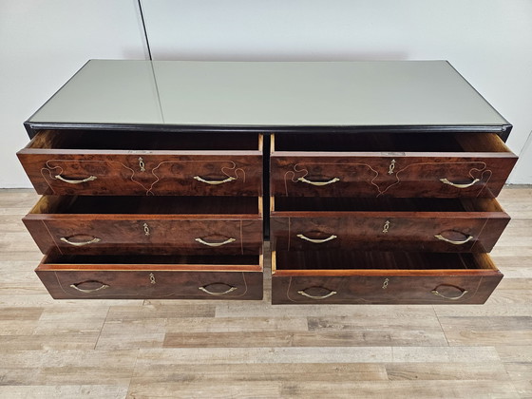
more remote of the brass hardware at <75, 181> and the surface at <470, 24>: The surface at <470, 24>
more remote of the wooden dresser at <273, 179> and the surface at <428, 42>: The surface at <428, 42>
more remote of the surface at <39, 324> and the black lacquered edge trim at <263, 128>: The surface at <39, 324>
the open drawer at <389, 164> range from camera: 1.59 metres
